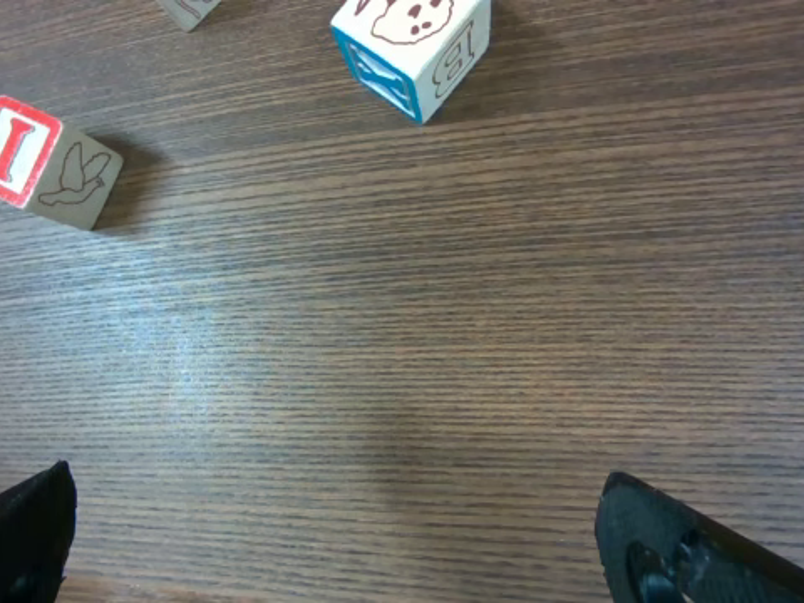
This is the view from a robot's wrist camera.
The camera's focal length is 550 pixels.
**To center the blue-faced cube on the gripper's axis, what sideways and vertical motion is required?**
right by 1.9 centimeters / up by 7.2 centimeters

**Distance the end effector must still advance to come level with the blue-faced cube?**
7.9 centimeters

